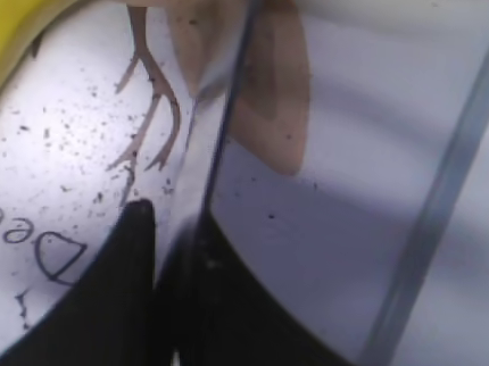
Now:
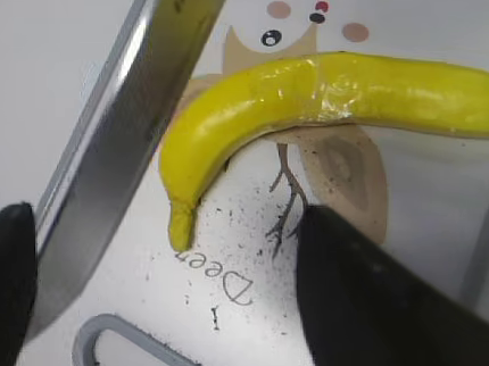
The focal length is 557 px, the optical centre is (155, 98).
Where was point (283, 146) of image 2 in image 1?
[140, 10]
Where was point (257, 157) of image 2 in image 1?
[94, 31]
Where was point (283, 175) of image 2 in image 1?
[139, 64]
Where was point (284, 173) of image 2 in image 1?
[141, 60]
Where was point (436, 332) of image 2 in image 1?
on the gripper
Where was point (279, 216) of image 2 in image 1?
[131, 135]
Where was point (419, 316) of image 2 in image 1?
on the gripper
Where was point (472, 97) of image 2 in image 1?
out of view
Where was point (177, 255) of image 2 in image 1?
out of view
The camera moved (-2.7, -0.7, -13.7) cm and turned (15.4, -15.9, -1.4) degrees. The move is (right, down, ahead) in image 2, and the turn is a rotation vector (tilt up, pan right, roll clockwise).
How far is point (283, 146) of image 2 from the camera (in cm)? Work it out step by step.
In image 1: (140, 10)
Lens distortion: small
With the camera's turn undone = (140, 10) rotated by (-15.4, 15.9, 1.4) degrees = (298, 163)
Shift in y = 163 - 146 = 17 px
Pixels from centre = 163 - 98 = 65 px
Depth = (focal length × move down - pixels from centre × move ahead) / shift = (557 × (-0.7) - 65 × (-13.7)) / 17 = (-389.9 - (-890.5)) / 17 = 500.6 / 17 = 29.4 cm
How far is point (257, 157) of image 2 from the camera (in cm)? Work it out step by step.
In image 1: (94, 31)
Lens distortion: small
With the camera's turn undone = (94, 31) rotated by (-15.4, 15.9, 1.4) degrees = (251, 183)
Shift in y = 183 - 157 = 26 px
Pixels from centre = 183 - 98 = 85 px
Depth = (focal length × move down - pixels from centre × move ahead) / shift = (557 × (-0.7) - 85 × (-13.7)) / 26 = (-389.9 - (-1164.5)) / 26 = 774.6 / 26 = 29.8 cm
